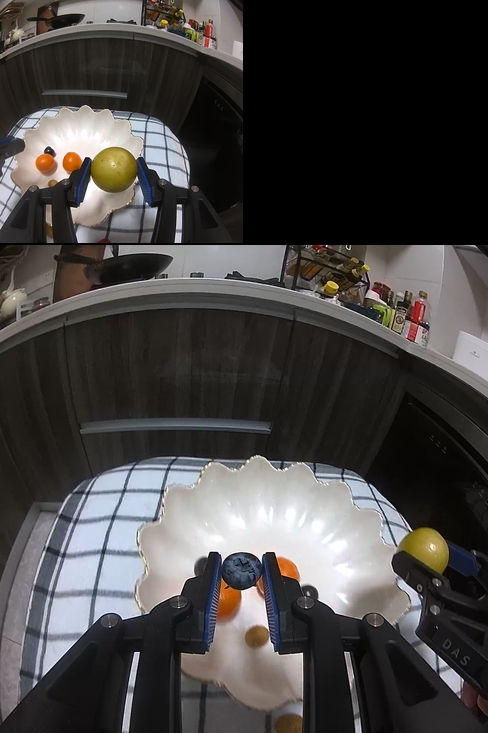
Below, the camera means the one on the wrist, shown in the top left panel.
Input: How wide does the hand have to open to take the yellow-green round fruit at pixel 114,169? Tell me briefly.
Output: My estimate is 4.3 cm.
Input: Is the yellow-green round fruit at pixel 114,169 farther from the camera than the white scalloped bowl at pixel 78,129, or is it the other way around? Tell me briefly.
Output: Farther: the white scalloped bowl
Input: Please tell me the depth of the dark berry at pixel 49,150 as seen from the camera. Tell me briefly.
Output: That's 24.4 cm.
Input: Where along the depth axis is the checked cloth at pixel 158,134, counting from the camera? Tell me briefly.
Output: Approximately 33.1 cm.
